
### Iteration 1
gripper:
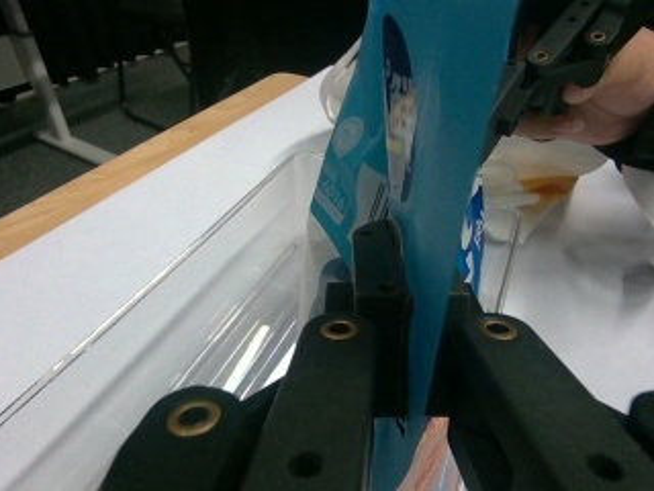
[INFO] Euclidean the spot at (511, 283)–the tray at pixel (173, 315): 24.4 centimetres
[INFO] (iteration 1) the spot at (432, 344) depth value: 6.9 centimetres
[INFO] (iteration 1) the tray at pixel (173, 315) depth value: 29.8 centimetres

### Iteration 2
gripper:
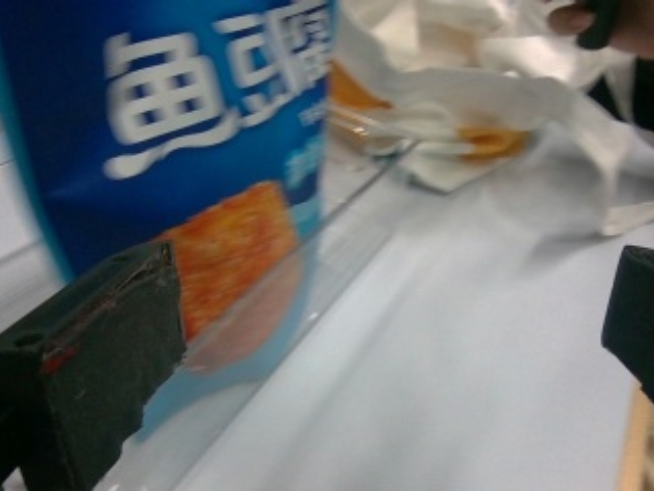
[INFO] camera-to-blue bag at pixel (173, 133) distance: 13.7 centimetres
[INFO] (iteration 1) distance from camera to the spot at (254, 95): 62.8 centimetres
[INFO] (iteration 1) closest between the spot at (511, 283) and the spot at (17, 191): The spot at (511, 283)
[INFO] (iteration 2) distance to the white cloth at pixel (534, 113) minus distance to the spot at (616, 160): 8.5 centimetres
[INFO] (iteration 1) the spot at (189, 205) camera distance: 39.4 centimetres
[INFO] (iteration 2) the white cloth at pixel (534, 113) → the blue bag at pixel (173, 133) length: 31.4 centimetres
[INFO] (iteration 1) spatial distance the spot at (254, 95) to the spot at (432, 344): 61.4 centimetres
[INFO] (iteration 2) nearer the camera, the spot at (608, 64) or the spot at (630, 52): The spot at (630, 52)
